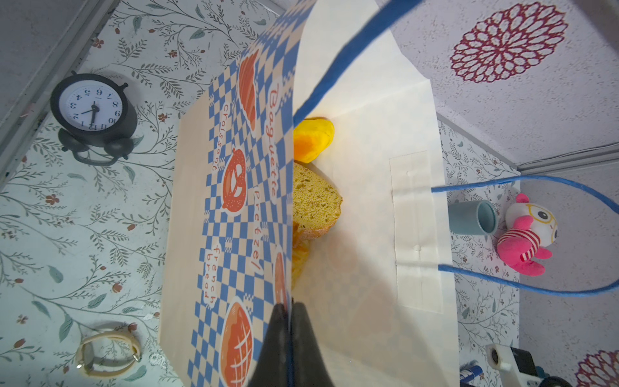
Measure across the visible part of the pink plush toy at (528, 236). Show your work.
Actual size ≈ 17.4 cm
Edge pixels: (518, 271), (537, 205)
Apparent size = sqrt((537 - 518)^2 + (271 - 205)^2) = 69 px
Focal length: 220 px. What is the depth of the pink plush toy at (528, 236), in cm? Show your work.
Distance from the camera = focal length * actual size / apparent size = 220 * 17.4 / 69 = 55.5 cm
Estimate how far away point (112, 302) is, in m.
0.302
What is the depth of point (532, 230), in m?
0.551
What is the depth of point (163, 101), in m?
0.362
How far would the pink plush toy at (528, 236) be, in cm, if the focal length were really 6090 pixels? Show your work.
Distance from the camera = focal length * actual size / apparent size = 6090 * 17.4 / 69 = 1535.7 cm
